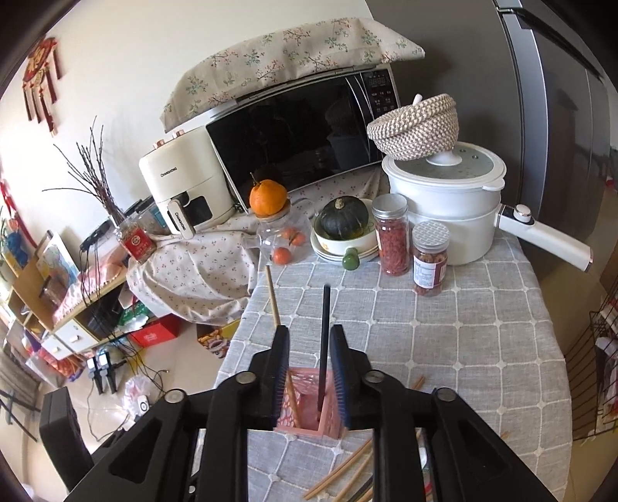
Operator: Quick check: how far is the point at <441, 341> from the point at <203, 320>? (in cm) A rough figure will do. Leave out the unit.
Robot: 69
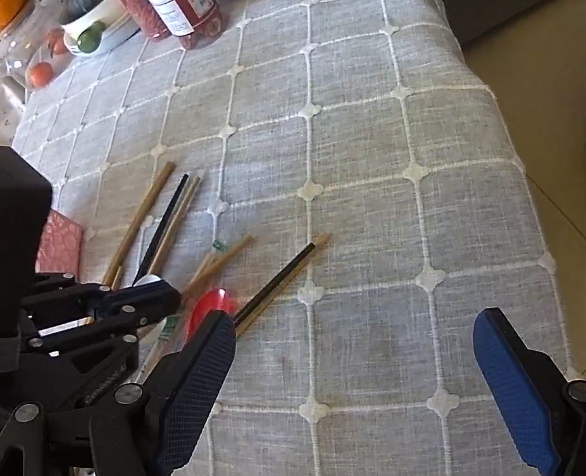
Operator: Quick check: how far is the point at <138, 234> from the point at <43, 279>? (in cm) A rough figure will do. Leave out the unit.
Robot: 11
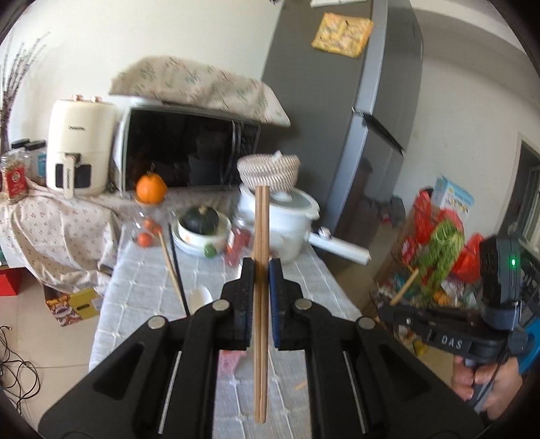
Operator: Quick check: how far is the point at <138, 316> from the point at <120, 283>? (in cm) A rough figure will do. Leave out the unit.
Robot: 10
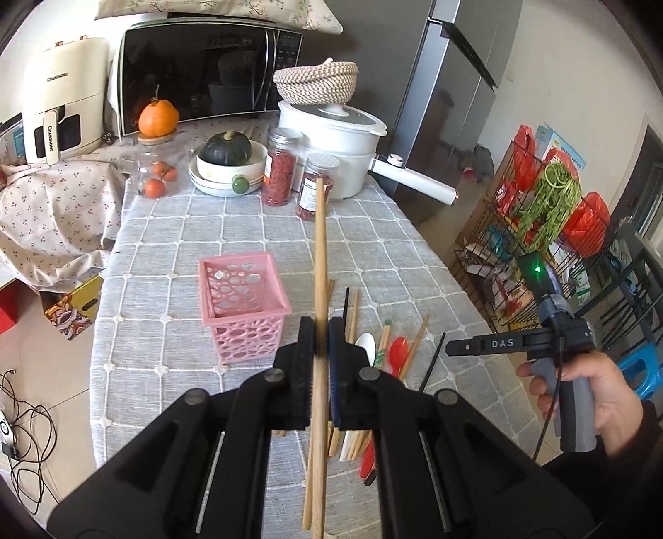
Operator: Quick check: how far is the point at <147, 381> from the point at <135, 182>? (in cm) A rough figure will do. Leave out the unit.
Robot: 40
